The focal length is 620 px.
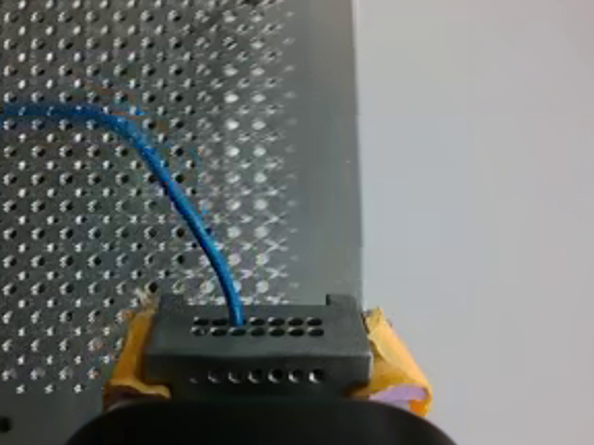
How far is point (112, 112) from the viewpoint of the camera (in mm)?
447

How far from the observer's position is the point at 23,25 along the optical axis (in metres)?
0.448

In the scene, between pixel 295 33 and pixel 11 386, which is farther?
pixel 295 33

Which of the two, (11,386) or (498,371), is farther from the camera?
(498,371)

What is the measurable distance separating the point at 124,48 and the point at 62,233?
0.143 metres

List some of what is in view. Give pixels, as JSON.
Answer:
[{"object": "blue cable", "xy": [188, 217]}, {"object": "dark connector", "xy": [250, 345]}]

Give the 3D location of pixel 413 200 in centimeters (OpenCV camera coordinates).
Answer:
(8.5, -1.6, 46.4)

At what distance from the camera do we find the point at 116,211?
439 millimetres

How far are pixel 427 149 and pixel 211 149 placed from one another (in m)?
0.159

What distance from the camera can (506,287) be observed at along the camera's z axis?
46.6 centimetres

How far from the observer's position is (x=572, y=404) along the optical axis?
46.5 cm

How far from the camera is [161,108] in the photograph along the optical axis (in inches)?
17.75

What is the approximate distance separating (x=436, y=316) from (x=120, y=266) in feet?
0.759

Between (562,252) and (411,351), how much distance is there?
0.131m

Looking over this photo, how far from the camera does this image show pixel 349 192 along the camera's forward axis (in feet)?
1.492

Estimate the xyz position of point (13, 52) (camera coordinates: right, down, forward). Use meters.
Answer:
(-0.207, -0.124, 0.445)

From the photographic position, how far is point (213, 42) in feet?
1.505
